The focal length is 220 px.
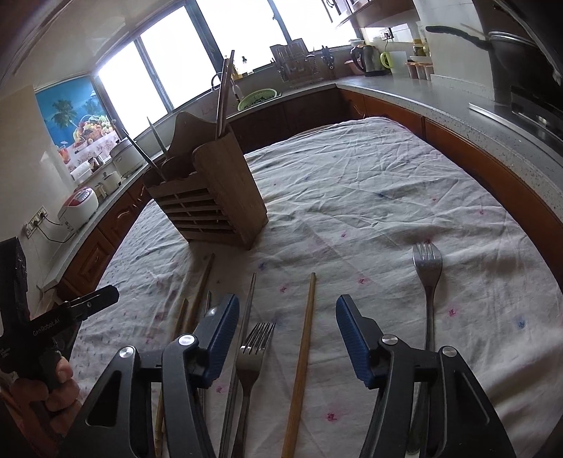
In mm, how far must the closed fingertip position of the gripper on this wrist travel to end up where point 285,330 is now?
61

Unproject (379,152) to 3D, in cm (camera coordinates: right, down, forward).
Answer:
(16.5, -15.6, 33.2)

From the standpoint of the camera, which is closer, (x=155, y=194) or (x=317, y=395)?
(x=317, y=395)

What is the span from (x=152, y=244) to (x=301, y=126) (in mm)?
1176

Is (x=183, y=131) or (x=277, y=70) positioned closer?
(x=183, y=131)

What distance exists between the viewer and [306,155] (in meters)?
0.41

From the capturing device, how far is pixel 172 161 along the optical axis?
23.0 centimetres

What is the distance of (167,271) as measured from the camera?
0.984 ft

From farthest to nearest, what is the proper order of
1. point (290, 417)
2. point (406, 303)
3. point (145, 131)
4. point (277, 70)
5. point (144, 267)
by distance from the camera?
point (145, 131) > point (277, 70) > point (144, 267) > point (406, 303) > point (290, 417)

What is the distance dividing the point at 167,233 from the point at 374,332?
42.0cm

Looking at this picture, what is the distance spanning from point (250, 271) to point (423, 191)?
23.6 cm

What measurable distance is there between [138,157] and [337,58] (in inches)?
70.62

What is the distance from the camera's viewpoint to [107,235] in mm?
915

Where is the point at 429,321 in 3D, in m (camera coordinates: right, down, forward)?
(0.112, 0.061, 0.133)

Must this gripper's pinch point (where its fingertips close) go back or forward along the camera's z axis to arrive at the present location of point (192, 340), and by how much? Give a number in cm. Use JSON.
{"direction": "back", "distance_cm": 5.5}

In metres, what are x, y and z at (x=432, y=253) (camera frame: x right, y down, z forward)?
(0.133, 0.010, 0.165)

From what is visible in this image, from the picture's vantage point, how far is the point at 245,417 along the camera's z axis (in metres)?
0.13

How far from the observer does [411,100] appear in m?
0.38

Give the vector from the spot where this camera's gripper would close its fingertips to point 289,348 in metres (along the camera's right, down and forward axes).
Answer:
(0.001, 0.051, 0.034)

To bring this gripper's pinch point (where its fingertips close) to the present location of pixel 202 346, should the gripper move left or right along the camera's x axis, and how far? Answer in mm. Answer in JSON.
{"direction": "left", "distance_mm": 34}

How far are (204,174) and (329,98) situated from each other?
123.6cm

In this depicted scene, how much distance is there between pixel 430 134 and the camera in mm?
375

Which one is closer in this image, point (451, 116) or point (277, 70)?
point (451, 116)

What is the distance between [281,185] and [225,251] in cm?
15.0

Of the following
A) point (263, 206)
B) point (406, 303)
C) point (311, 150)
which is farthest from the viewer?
point (311, 150)

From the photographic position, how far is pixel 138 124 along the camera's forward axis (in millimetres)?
1722

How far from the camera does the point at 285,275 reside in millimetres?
221
